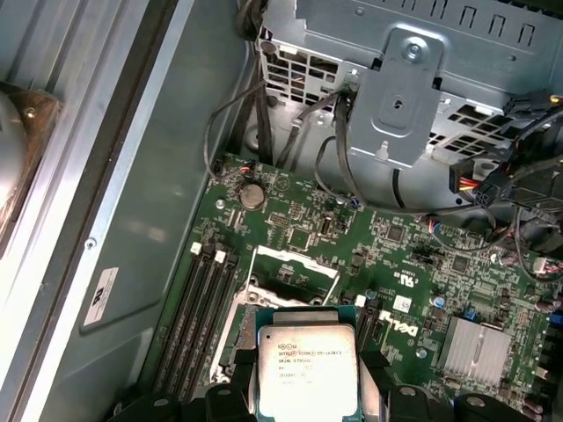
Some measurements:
the metal drive cage at (413, 79) or the cpu at (307, 370) farther away:
metal drive cage
sensor-to-pixel (465, 300) distance (metres):
0.28
Euclidean the cpu at (307, 370)–the metal drive cage at (413, 79) (metres):
0.18
farther-by pixel (359, 37) vs pixel (281, 384) (metres):
0.08
pixel (173, 182) distance from viewpoint (metres):
0.23
